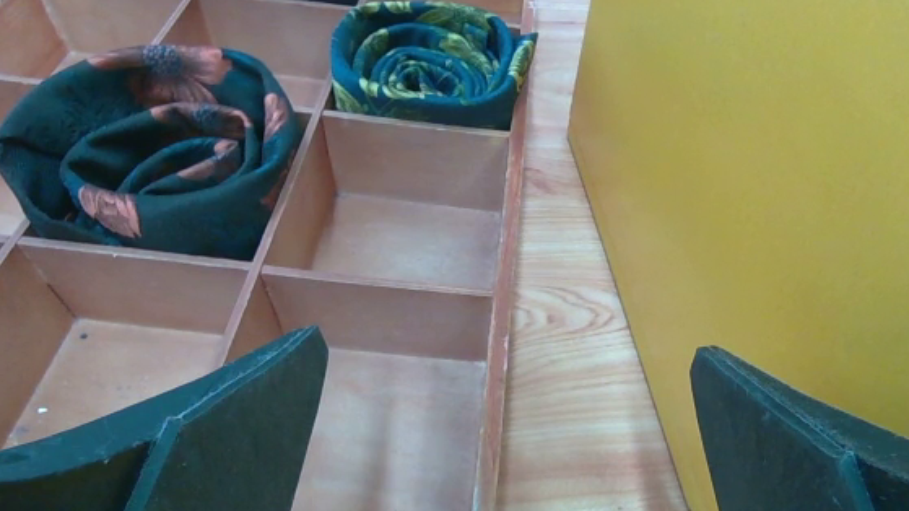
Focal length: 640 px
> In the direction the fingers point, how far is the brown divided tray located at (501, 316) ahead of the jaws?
approx. 4.6 cm
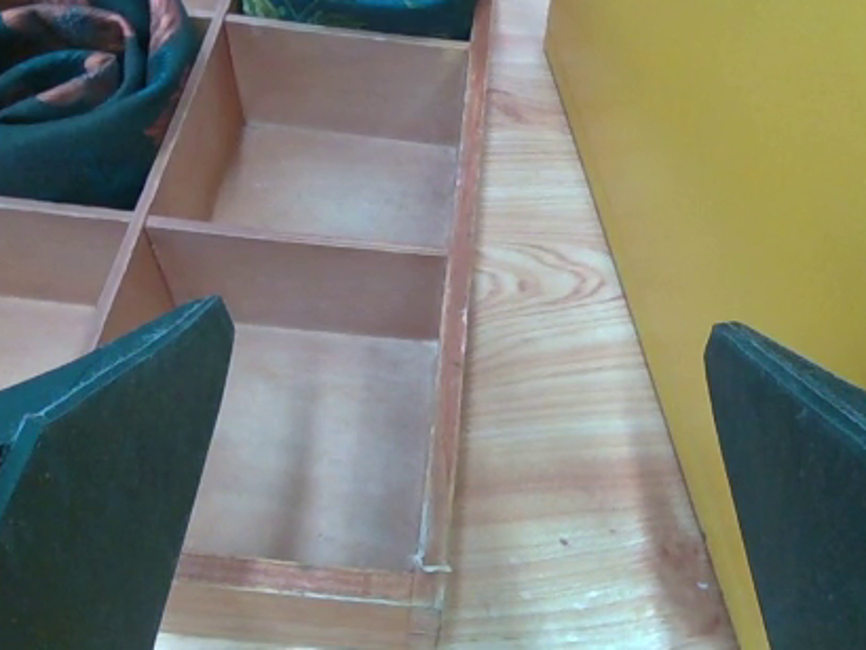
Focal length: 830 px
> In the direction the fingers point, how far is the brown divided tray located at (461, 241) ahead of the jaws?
approx. 5.9 cm
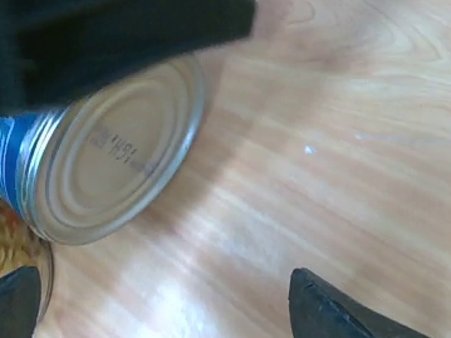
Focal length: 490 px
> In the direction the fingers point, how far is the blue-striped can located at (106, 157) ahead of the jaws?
approx. 4.5 cm
